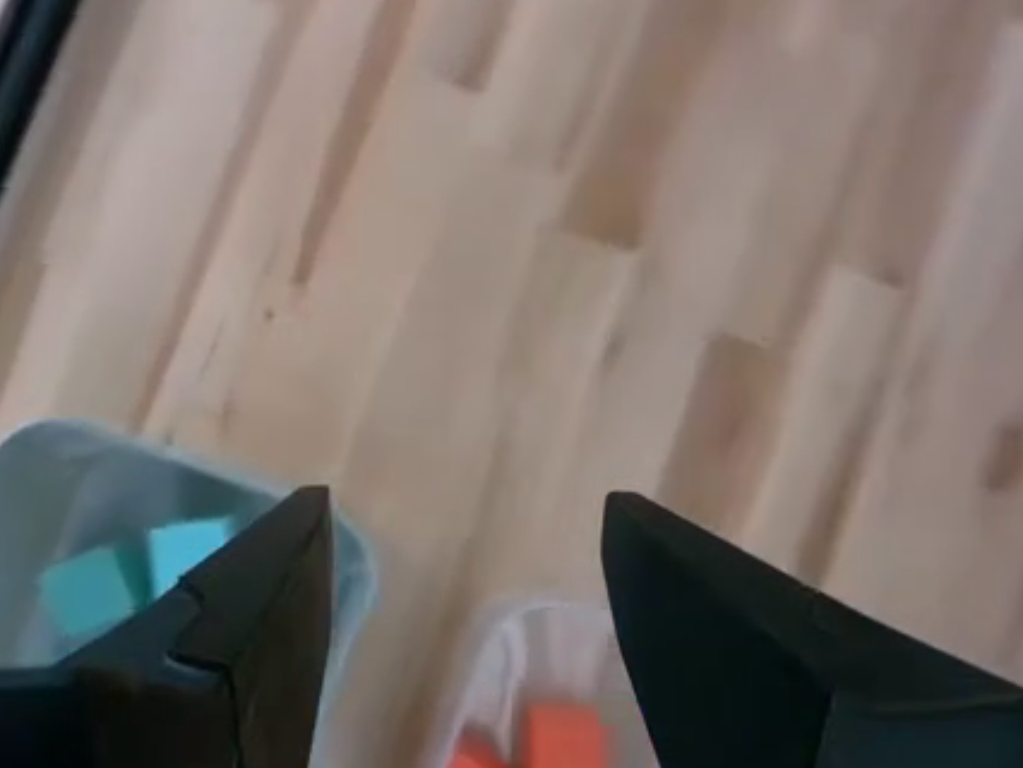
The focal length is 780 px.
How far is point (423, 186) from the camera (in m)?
0.353
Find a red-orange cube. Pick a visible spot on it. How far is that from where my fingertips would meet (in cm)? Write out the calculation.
Where the fingertips would meet: pixel (492, 531), depth: about 11.0 cm
Red-orange cube: pixel (563, 728), depth: about 31.5 cm
Forward = object depth - fingertip depth = 31.5 - 11.0 = 20.5 cm
Right of the fingertips: about 4.8 cm
Down from the fingertips: about 11.7 cm
Distance = sqrt(forward^2 + right^2 + down^2) = sqrt(20.5^2 + 4.8^2 + 11.7^2) = 24.1 cm
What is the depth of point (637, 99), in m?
0.359
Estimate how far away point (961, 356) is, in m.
0.361
